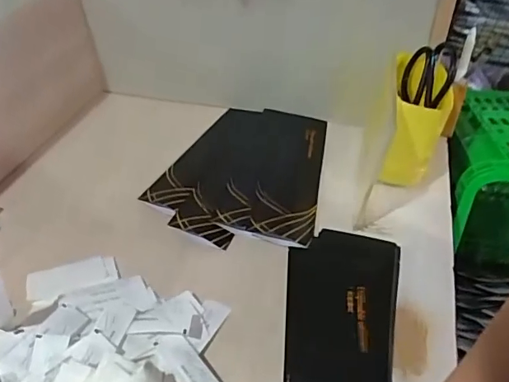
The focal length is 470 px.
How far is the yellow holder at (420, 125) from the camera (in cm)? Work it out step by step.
Endpoints: (428, 47), (407, 186)
Physical span ~ 18.1 cm
Span in the image = sqrt((428 - 407)**2 + (186 - 47)**2) = 141 px
Distance = focal length * physical span / span in the image = 470 * 18.1 / 141 = 60.3 cm
